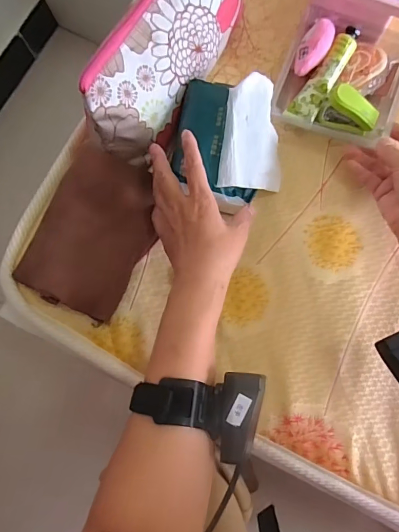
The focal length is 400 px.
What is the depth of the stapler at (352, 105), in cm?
43.6
